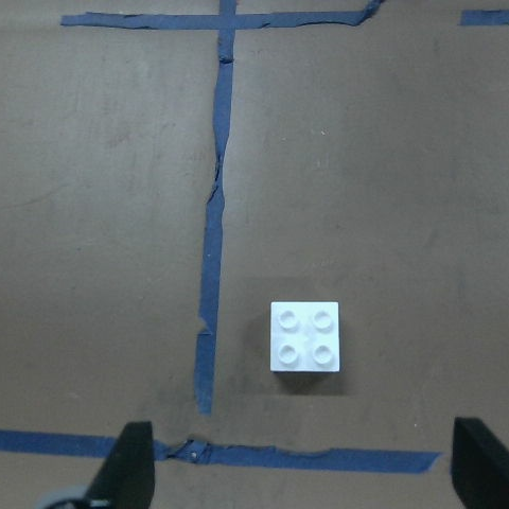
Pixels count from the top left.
Cropping steadily from the left border, which object starts losing pixels first: the torn tape strip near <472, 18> or the block near <305, 328>?
the block
Scanning this photo from bottom to top, which do you reach first, the torn tape strip or the block near <305, 328>?
the block
Suppose a haze effect is added that grows stronger toward the top of the picture; which of the block near <305, 328> or the torn tape strip looks hazier?
the torn tape strip
Would rotating the camera to the left push the torn tape strip further from the centre of view?
yes
